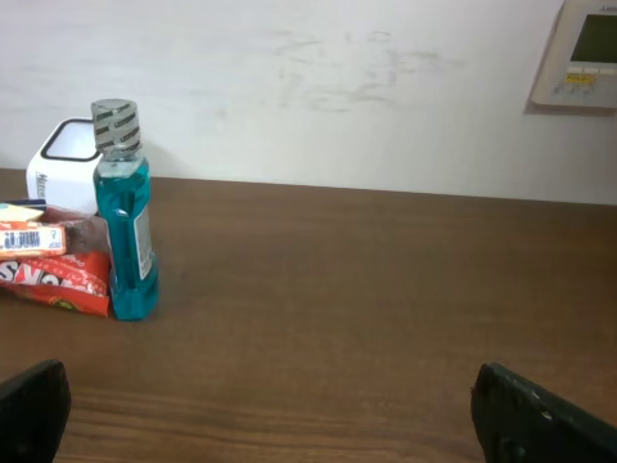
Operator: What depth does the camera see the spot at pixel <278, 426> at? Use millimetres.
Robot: 277 millimetres
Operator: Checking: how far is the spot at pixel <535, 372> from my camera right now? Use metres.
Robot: 0.349 metres
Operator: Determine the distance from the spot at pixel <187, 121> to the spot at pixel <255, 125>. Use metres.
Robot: 0.098 metres
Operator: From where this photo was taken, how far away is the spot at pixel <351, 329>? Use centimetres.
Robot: 36.9 centimetres
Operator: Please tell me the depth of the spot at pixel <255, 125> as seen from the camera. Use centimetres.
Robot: 59.2 centimetres
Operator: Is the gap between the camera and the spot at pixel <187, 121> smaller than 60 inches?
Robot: yes
